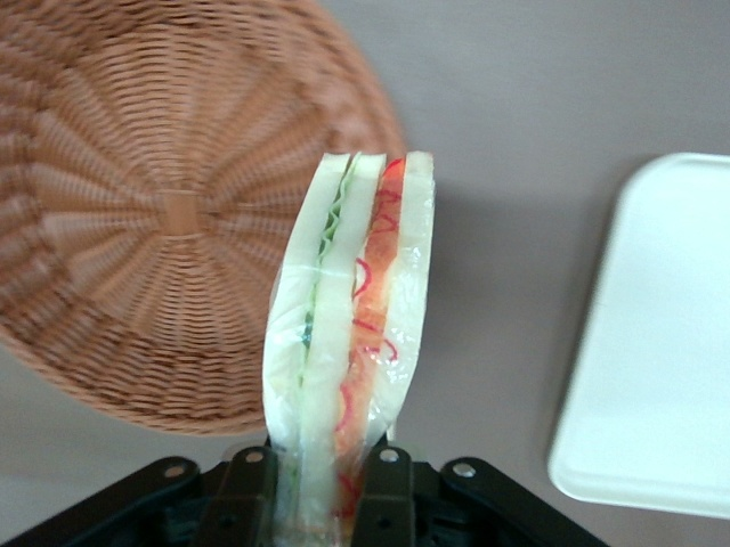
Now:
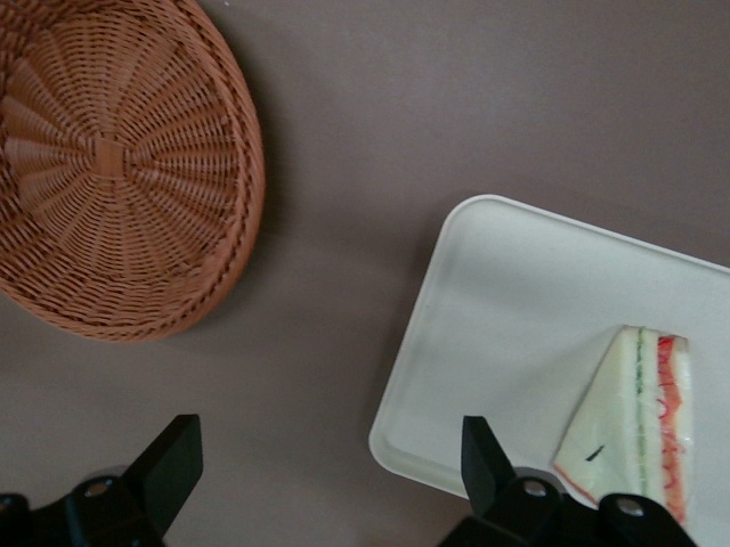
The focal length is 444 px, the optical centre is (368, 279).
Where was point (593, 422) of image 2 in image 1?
out of view
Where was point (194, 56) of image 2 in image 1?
[273, 59]
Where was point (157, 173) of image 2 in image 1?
[245, 218]
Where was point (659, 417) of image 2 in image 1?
out of view
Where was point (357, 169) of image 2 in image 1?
[498, 158]
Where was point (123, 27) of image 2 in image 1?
[172, 43]
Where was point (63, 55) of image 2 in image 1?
[98, 96]
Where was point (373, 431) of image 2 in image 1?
[552, 460]
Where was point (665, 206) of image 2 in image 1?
out of view
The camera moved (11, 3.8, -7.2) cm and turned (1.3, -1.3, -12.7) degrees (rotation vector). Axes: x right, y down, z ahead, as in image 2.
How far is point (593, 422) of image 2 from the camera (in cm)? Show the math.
Match in image 1: out of view, so can't triangulate
Depth ≈ 34.2 cm
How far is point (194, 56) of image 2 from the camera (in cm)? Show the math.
Match in image 1: (273, 59)
Lens distortion: small
Without the rotation = (273, 59) rotated by (-1.3, 1.3, 12.7) degrees = (333, 58)
Parallax in x = 333 - 194 = 139 px
Pixels from centre = 333 - 368 = -35 px
Depth = (focal length * move right - pixels from centre * move ahead) / parallax = (444 * 11 - (-35) * (-7.2)) / 139 = (4884 - 252) / 139 = 4632 / 139 = 33.3 cm
